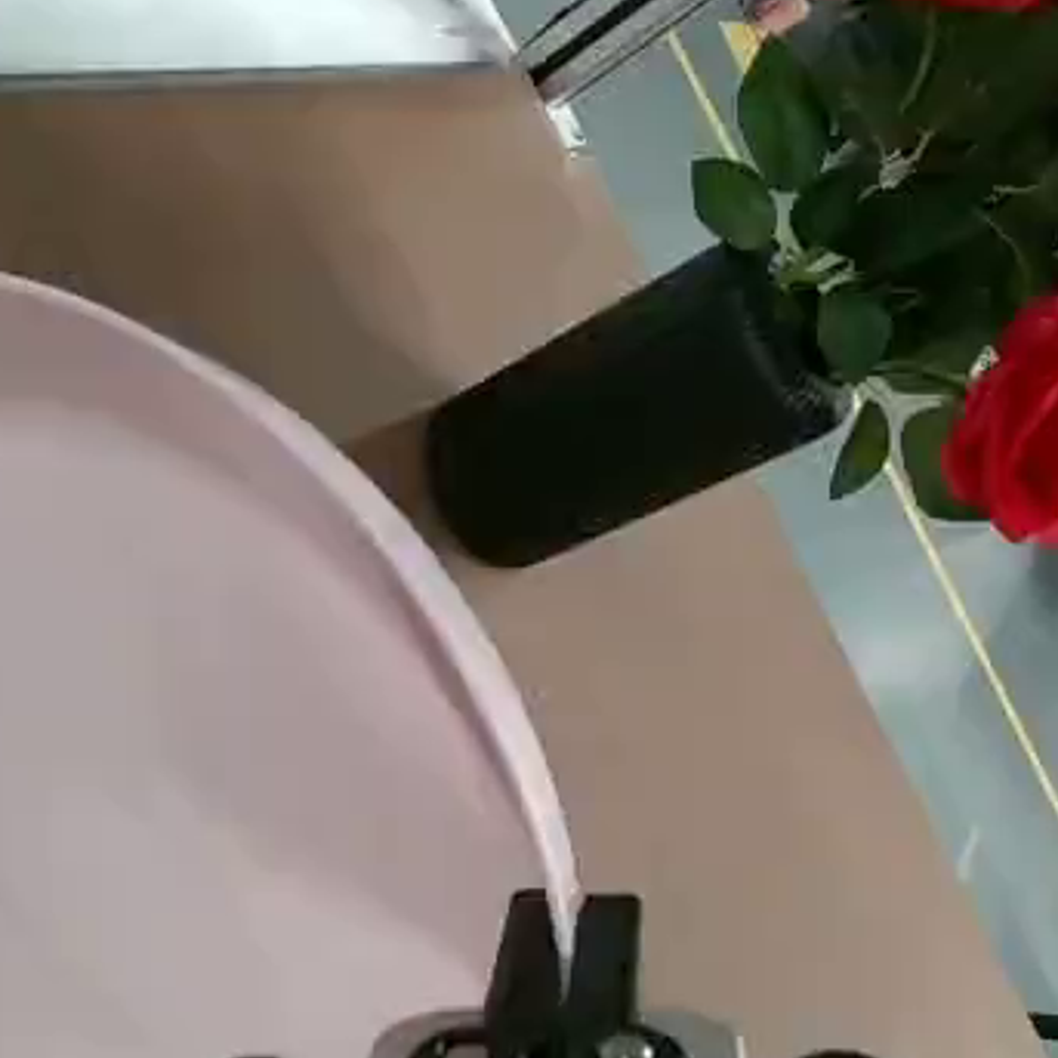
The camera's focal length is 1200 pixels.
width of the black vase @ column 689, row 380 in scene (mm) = 90
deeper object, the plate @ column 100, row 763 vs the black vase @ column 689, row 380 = black vase
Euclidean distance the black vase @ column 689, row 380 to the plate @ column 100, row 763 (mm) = 342
